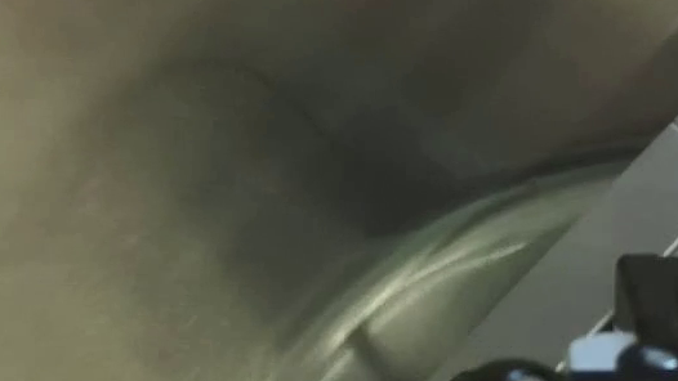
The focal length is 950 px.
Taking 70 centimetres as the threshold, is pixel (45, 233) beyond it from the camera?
yes
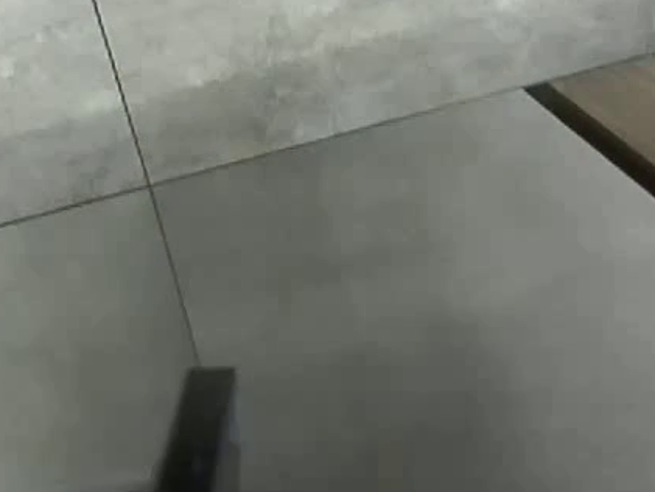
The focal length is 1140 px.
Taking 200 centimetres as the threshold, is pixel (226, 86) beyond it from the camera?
no
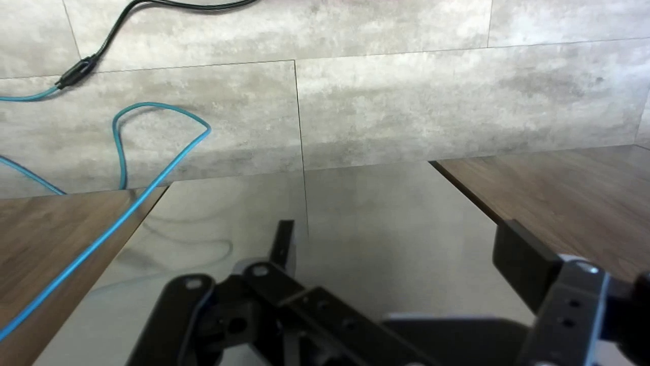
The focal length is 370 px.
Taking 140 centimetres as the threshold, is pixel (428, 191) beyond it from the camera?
no
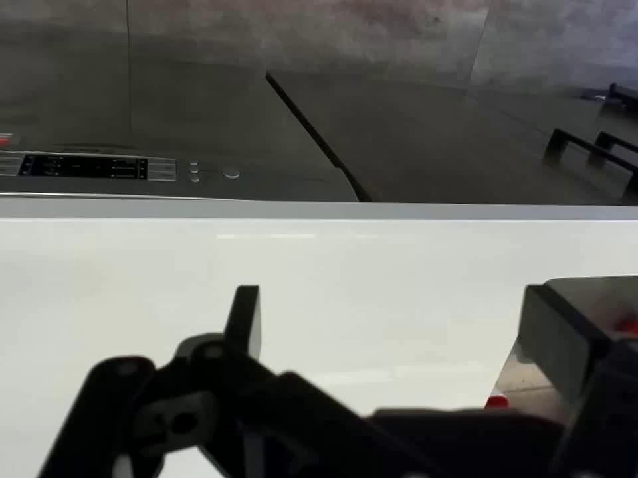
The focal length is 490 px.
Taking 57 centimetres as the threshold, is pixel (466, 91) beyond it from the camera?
yes
